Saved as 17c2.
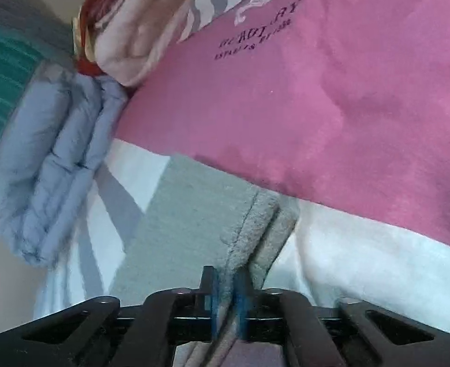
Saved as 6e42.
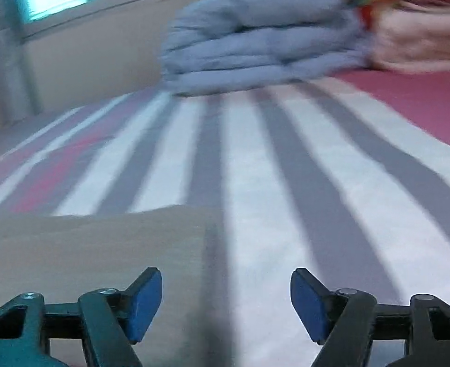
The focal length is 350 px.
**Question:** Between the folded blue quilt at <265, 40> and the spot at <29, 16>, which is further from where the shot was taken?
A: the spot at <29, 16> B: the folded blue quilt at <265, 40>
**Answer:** A: the spot at <29, 16>

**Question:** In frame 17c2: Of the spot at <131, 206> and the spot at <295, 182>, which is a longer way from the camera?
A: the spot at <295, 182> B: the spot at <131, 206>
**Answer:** B: the spot at <131, 206>

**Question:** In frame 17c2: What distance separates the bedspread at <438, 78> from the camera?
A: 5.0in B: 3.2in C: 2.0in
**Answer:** A: 5.0in

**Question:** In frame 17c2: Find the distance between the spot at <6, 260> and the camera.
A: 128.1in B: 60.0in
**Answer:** B: 60.0in

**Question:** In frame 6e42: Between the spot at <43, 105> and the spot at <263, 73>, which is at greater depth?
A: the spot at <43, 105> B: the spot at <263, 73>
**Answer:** A: the spot at <43, 105>

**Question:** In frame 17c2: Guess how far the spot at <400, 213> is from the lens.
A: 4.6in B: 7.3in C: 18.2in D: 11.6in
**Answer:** A: 4.6in

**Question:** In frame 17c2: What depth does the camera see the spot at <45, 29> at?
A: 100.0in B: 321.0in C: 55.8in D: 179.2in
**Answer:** C: 55.8in

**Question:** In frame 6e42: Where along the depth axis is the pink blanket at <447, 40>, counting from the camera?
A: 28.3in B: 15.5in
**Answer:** A: 28.3in

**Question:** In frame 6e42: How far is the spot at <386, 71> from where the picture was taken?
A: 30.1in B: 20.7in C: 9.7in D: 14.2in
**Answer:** A: 30.1in

